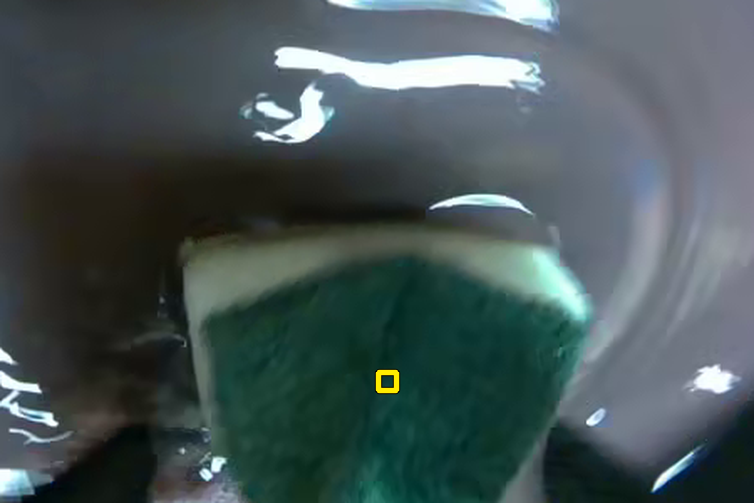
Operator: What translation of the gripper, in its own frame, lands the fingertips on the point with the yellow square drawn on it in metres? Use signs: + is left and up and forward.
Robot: (-0.007, +0.016, -0.004)
